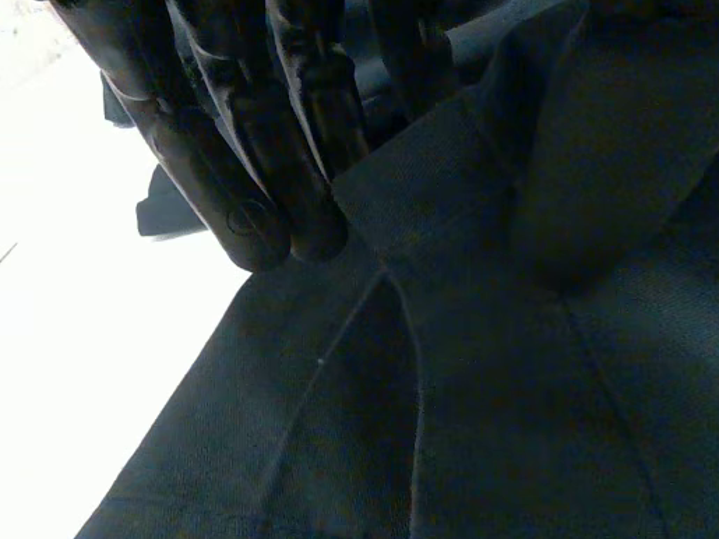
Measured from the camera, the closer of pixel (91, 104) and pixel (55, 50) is pixel (91, 104).
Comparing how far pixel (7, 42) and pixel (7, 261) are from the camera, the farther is pixel (7, 42).
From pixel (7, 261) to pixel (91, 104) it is 176 mm.
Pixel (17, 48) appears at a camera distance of 570 mm.
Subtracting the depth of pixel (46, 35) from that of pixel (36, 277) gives -299 mm.
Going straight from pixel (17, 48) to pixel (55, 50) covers 33 mm.
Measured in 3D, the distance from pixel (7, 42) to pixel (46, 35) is 36 mm.
